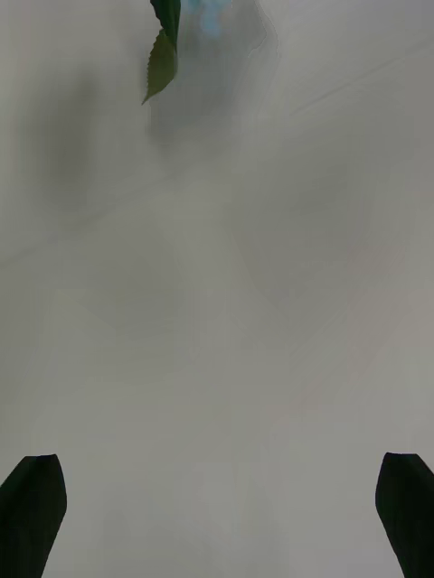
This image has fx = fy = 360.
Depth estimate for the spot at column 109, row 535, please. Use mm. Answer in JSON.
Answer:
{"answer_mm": 274}
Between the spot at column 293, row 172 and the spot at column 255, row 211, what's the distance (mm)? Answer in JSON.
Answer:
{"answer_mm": 43}
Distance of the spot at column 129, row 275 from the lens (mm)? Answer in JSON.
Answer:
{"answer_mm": 297}
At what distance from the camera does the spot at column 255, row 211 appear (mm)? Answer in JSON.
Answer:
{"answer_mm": 279}
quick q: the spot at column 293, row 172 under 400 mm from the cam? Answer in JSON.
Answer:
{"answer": true}
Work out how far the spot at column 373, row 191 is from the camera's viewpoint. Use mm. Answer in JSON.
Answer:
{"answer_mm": 261}
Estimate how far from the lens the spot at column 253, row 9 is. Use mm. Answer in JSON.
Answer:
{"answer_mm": 302}
